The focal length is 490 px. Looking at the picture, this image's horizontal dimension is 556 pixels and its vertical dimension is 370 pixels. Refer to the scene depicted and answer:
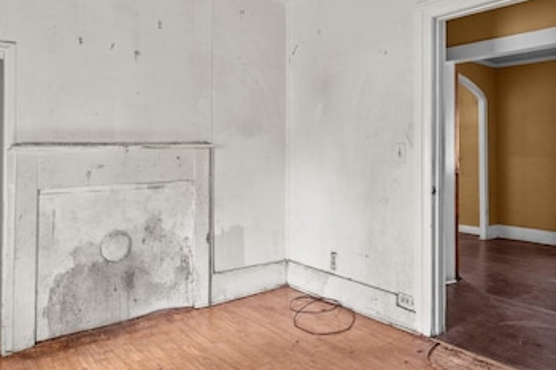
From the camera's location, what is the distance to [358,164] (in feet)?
12.7

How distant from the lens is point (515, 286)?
4529 millimetres

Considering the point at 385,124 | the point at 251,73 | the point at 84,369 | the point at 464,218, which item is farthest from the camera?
the point at 464,218

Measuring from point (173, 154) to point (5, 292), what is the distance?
1.43m

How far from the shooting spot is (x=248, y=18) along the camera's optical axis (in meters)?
4.21

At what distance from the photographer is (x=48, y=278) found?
3.38 m

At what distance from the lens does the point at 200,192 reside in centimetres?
396

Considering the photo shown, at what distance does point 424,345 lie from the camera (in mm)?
3238

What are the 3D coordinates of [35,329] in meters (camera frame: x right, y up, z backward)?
(-1.59, -0.94, -3.36)

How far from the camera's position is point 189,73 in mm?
3910

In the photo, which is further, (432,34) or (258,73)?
(258,73)

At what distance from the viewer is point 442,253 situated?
340cm

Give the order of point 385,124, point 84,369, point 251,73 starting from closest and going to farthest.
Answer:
point 84,369, point 385,124, point 251,73

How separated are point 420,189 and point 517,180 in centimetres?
425

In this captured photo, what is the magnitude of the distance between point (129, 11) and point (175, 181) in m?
1.32

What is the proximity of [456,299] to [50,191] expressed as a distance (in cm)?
331

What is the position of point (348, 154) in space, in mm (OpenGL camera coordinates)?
(585, 255, -3936)

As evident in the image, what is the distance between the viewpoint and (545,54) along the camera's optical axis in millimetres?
6146

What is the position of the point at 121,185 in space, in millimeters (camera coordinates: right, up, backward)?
(-1127, 11, -3594)

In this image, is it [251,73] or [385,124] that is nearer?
[385,124]

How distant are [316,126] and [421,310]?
5.72ft

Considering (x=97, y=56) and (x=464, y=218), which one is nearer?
(x=97, y=56)

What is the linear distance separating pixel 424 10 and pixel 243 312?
2660 millimetres
